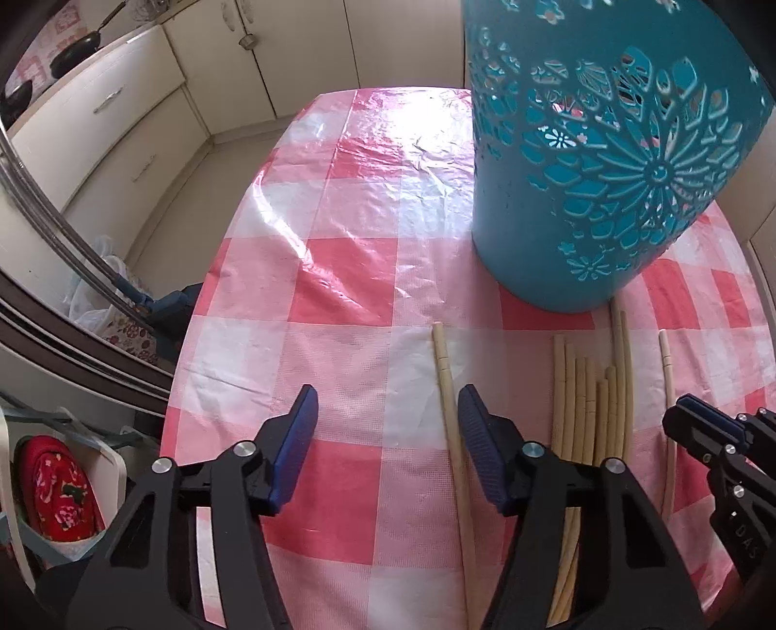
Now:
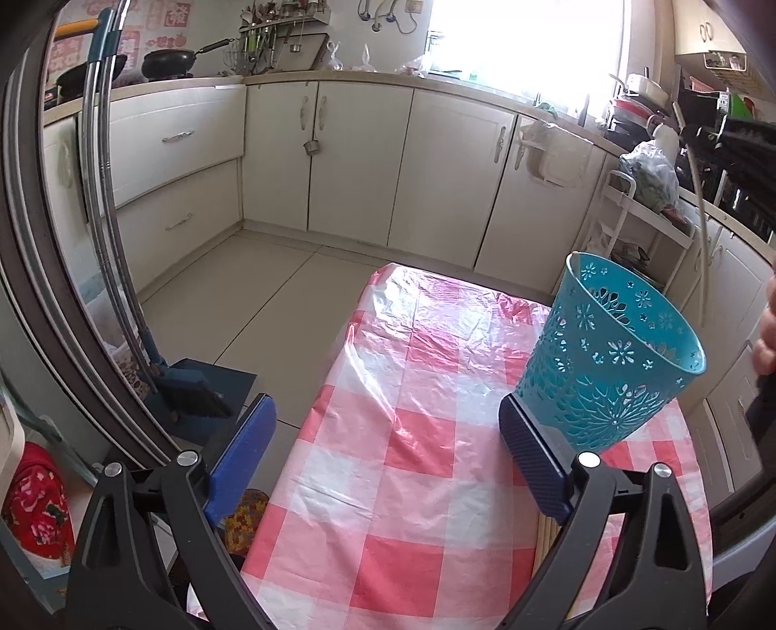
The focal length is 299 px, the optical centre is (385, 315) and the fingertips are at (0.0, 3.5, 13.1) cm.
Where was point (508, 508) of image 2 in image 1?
[497, 370]
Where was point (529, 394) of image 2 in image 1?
[481, 158]
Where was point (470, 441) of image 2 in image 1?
[422, 263]
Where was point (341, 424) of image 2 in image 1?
[237, 281]
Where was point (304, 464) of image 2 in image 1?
[197, 346]
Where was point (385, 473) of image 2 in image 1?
[289, 333]
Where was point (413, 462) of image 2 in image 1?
[329, 309]
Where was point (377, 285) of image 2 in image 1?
[299, 118]
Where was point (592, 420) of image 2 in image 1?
[607, 170]
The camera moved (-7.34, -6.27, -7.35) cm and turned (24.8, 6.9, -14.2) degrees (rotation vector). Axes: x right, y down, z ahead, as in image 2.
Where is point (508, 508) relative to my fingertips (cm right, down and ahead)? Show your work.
In image 1: (497, 370)
Lens distortion: too large to triangulate
Estimated depth ≈ 18.2 cm
Right of the camera ≈ 9.5 cm
Down from the camera ≈ 15.1 cm
Offset = (right, down, depth) - fingertips = (9.5, 15.1, 18.2) - (0.0, 3.5, 13.1) = (9.5, 11.6, 5.1) cm
If I closed now, would that point be between the fingertips? no
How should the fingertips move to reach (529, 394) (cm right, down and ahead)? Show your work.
In image 1: (481, 158)
Lens distortion: too large to triangulate
Estimated depth ≈ 19.9 cm
Right of the camera ≈ 10.7 cm
Down from the camera ≈ 5.9 cm
Offset = (right, down, depth) - fingertips = (10.7, 5.9, 19.9) - (0.0, 3.5, 13.1) = (10.7, 2.4, 6.8) cm
If I closed now, would that point be between the fingertips? no
